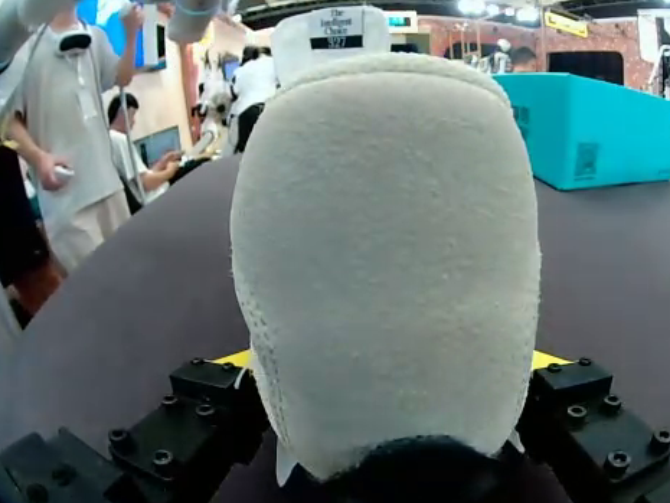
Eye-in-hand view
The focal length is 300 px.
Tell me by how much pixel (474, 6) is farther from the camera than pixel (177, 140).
1890 mm.
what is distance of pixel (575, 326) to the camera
124 mm.
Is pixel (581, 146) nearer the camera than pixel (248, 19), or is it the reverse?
Pixel (581, 146).
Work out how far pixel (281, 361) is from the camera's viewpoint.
57 mm.
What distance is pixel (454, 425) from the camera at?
50 mm.
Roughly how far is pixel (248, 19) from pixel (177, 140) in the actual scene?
5146 mm.
